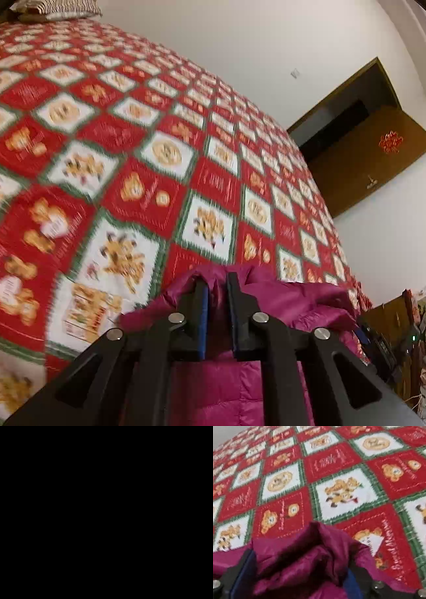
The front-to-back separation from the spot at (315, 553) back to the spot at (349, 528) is 5.3 centimetres.
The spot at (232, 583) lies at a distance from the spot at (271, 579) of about 4.3 centimetres.
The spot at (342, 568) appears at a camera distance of 10.3 centimetres.
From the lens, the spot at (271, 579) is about 11.2 centimetres away.
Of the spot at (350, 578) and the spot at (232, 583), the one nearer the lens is the spot at (232, 583).
